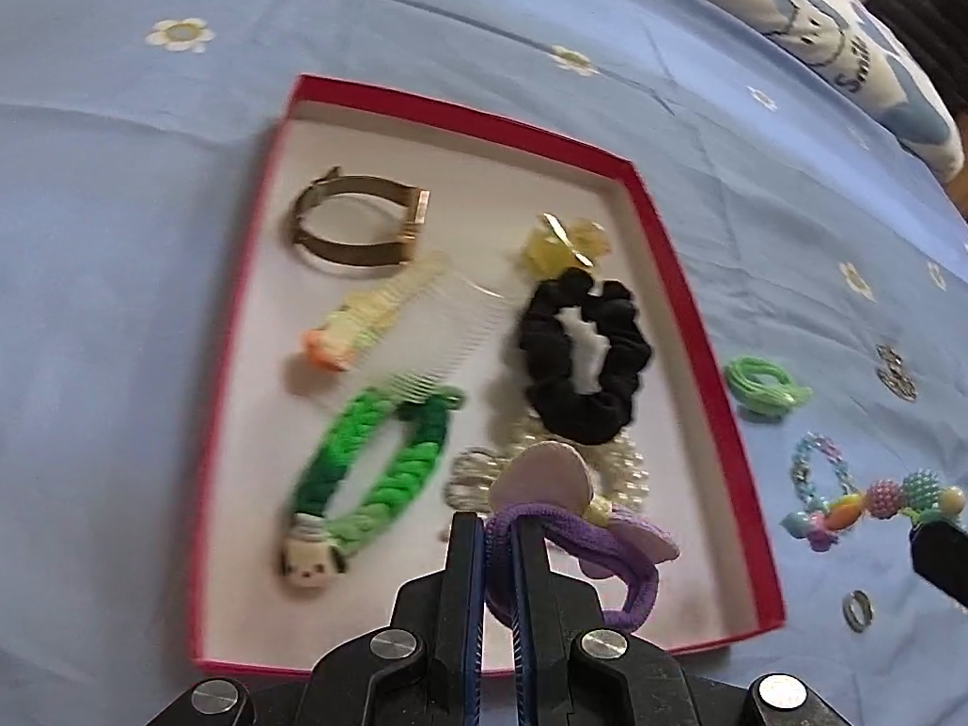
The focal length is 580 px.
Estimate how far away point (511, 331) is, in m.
0.262
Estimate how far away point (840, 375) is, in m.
0.372
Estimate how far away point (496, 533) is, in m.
0.124
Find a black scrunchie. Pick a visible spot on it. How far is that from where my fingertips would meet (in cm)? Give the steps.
Where the fingertips would meet: pixel (492, 535), depth ≈ 13.1 cm
Black scrunchie: pixel (574, 416), depth ≈ 21.5 cm
Ahead = object depth - fingertip depth = 21.5 - 13.1 = 8.4 cm
Right of the fingertips ≈ 3.0 cm
Down from the fingertips ≈ -2.3 cm
Straight-line distance = √(ahead² + right² + down²) = √(8.4² + 3.0² + (-2.3)²) = 9.2 cm
